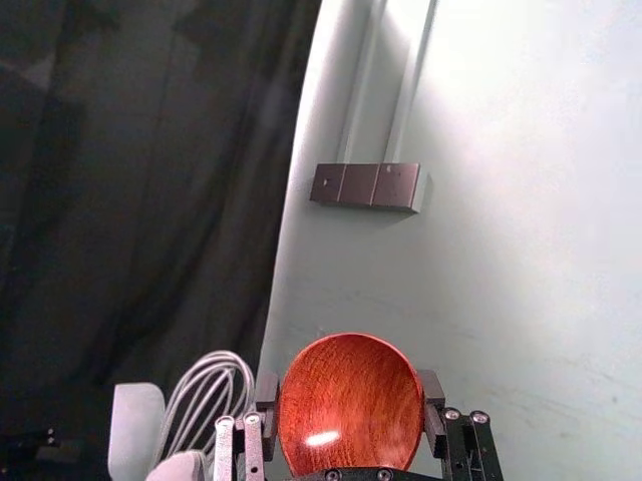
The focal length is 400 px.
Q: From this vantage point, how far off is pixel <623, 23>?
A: 0.589 m.
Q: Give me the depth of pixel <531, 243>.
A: 0.619 m.
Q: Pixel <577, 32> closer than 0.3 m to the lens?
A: Nope.
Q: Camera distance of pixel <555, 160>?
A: 0.616 m.
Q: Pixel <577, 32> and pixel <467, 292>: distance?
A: 0.453 m.
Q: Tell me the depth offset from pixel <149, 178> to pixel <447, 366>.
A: -0.106 m.
